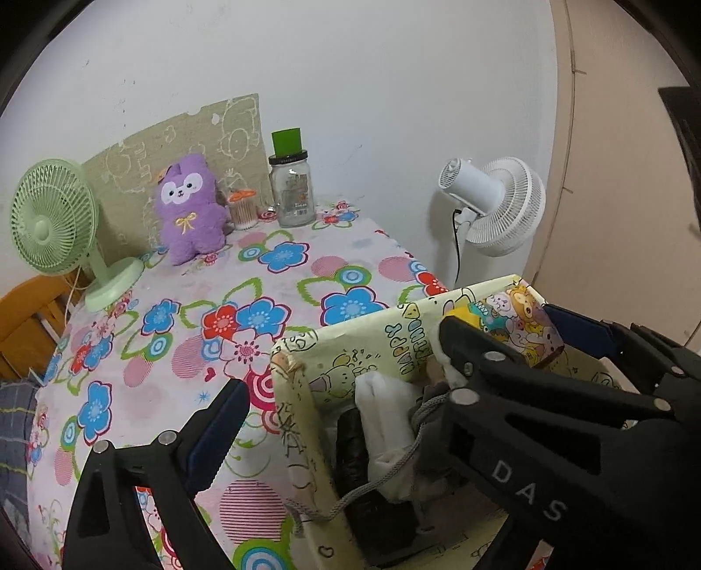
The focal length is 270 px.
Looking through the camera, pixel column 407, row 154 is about 62.9 centimeters away.
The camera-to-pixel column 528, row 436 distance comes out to 5.3 centimeters.
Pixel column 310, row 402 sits 17.3 centimeters from the camera.
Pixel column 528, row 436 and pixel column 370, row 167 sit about 68.5 centimeters from each other.
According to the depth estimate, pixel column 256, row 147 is 49.1 centimeters from the camera.
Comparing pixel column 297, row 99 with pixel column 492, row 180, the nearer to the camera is pixel column 297, row 99.
